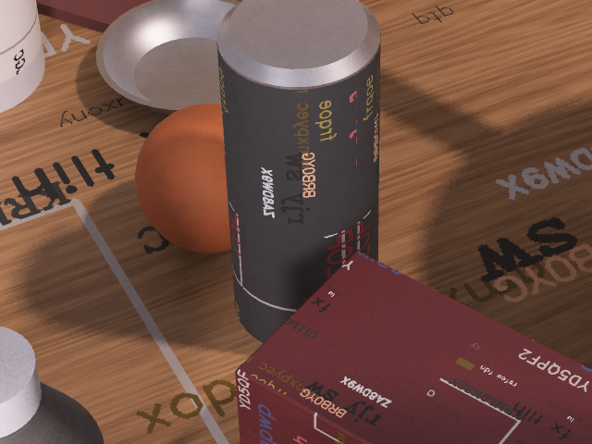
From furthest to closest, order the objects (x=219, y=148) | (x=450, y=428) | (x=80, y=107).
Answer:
1. (x=80, y=107)
2. (x=219, y=148)
3. (x=450, y=428)

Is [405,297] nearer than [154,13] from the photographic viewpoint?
Yes

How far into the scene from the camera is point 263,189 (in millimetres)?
606

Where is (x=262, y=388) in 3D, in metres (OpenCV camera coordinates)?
(-0.010, 0.051, 0.551)

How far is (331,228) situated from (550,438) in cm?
12.1

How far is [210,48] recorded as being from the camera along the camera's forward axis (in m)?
0.79

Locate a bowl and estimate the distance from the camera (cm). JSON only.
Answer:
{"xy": [165, 54], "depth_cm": 78.5}

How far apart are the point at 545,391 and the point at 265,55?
0.449 feet

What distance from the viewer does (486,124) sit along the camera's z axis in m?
0.75

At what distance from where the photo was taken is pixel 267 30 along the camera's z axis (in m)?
0.58

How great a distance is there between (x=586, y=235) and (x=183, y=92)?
181mm

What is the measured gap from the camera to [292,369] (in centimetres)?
55.4

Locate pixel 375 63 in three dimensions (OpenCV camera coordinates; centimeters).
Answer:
(2.5, -5.1, 58.5)

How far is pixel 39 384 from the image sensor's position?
1.612 feet

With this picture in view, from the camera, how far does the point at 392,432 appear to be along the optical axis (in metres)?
0.54

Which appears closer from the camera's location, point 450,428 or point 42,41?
point 450,428

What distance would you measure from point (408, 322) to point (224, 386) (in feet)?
0.36

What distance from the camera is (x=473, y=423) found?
1.763ft
